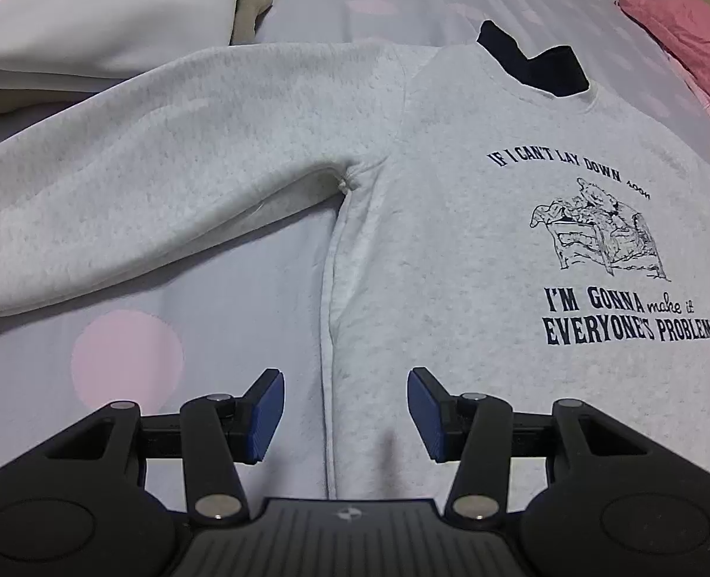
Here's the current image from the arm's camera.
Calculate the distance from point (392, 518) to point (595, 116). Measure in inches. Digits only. 22.1
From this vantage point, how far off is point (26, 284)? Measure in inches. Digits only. 9.4
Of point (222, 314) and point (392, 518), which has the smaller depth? point (392, 518)
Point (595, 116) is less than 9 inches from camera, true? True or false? False
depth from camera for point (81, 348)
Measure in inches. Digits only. 9.3
